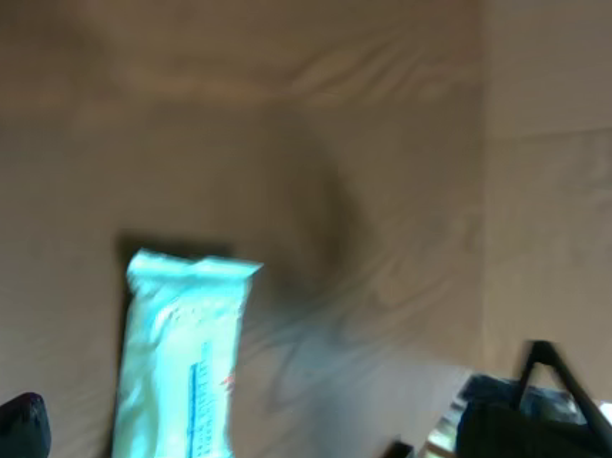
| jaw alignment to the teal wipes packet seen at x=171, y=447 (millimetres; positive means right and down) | (-41, +128) |
